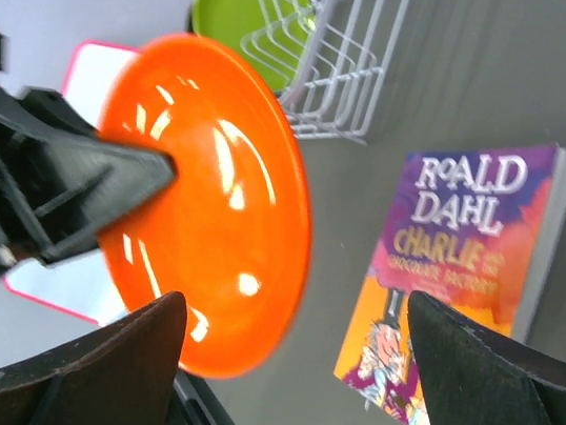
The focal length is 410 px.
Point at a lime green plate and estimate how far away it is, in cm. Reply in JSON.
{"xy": [226, 13], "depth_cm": 47.6}
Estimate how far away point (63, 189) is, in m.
0.215
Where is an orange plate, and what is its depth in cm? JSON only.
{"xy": [224, 239], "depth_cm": 18.9}
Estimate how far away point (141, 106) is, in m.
0.199
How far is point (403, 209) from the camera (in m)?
0.329
